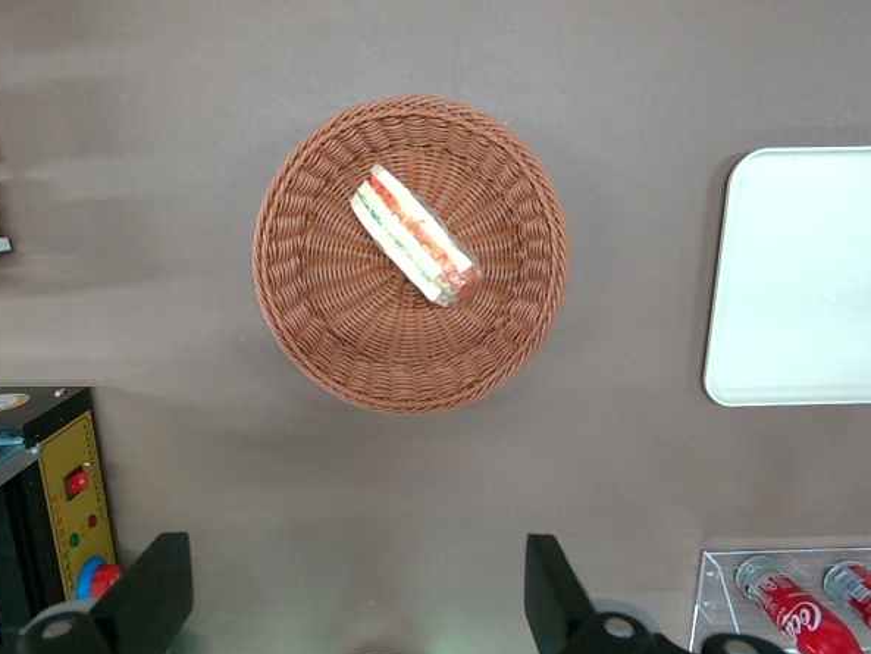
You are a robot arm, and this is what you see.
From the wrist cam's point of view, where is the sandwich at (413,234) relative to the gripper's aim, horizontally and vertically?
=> 0.021 metres to the right, 0.104 metres up.
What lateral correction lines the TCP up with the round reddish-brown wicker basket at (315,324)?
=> 0.077 metres to the left.
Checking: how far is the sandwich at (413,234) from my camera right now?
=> ~0.478 metres.
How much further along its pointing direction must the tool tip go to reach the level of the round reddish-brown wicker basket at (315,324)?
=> ~0.427 metres.
